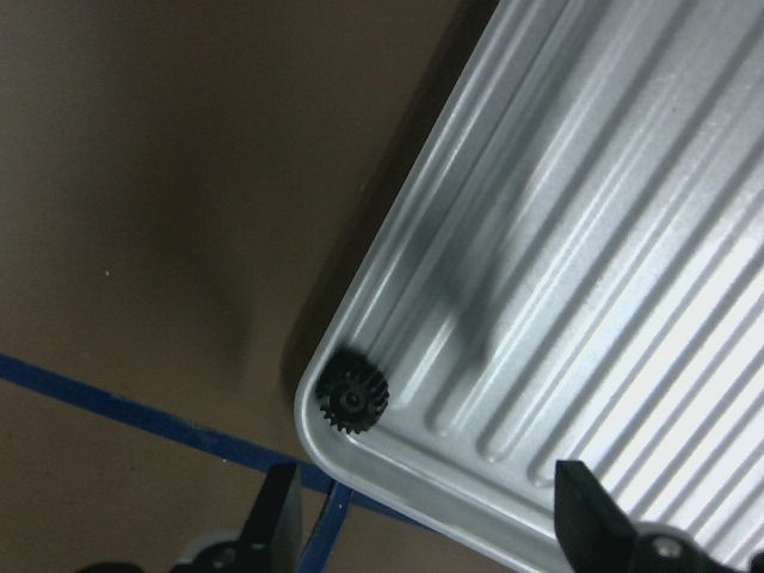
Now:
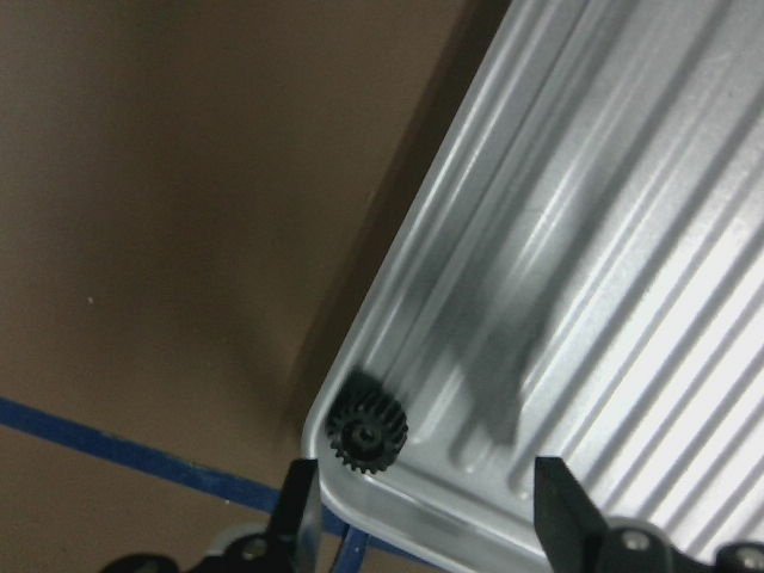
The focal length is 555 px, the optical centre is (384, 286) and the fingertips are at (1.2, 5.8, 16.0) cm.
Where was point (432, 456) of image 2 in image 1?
[410, 421]
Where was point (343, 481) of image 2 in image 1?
[330, 441]
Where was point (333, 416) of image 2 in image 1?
[323, 381]
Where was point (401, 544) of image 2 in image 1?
[380, 499]
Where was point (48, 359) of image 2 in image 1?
[65, 326]
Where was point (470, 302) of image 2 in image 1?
[447, 283]
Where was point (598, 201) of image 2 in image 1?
[559, 197]
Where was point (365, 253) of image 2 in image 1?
[356, 237]
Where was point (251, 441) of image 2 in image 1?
[248, 404]
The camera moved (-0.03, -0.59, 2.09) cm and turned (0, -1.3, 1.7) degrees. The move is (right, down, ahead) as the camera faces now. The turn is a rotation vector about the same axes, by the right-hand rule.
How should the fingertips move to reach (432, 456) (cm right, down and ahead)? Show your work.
Match in image 1: (410, 421)
Lens distortion: small
Corrected for the turn = (410, 421) rotated by (0, 1.3, -1.7) degrees = (427, 420)
Shift in y = 420 − 456 = -36 px
Pixels from centre = 420 − 286 = 134 px
Depth = (focal length × move down − pixels from centre × move ahead) / shift = (555 × (-0.59) − 134 × 2.09) / (-36) = (-327.45 − 280.06) / (-36) = -607.51 / (-36) = 16.9 cm
Right of the camera = (x − centre x) × depth / focal length = (432 − 384) × 16.9 / 555 = 1.5 cm
Down from the camera = (y − centre y) × depth / focal length = (456 − 286) × 16.9 / 555 = 5.2 cm
From the fingertips = (right, down, depth) − fingertips = (1.5, 5.2, 16.9) − (1.2, 5.8, 16.0) = (0.3, -0.6, 0.9) cm
Would closing now pinch that exact spot? maybe
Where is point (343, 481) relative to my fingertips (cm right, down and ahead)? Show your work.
Match in image 1: (330, 441)
Lens distortion: small
Corrected for the turn = (330, 441) rotated by (0, 1.3, -1.7) degrees = (347, 442)
Shift in y = 442 − 481 = -39 px
Pixels from centre = 442 − 286 = 156 px
Depth = (focal length × move down − pixels from centre × move ahead) / shift = (555 × (-0.59) − 156 × 2.09) / (-39) = (-327.45 − 326.04) / (-39) = -653.49 / (-39) = 16.8 cm
Right of the camera = (x − centre x) × depth / focal length = (343 − 384) × 16.8 / 555 = -1.2 cm
Down from the camera = (y − centre y) × depth / focal length = (481 − 286) × 16.8 / 555 = 5.9 cm
From the fingertips = (right, down, depth) − fingertips = (-1.2, 5.9, 16.8) − (1.2, 5.8, 16.0) = (-2.4, 0.1, 0.8) cm
Would closing now pinch that exact spot? maybe
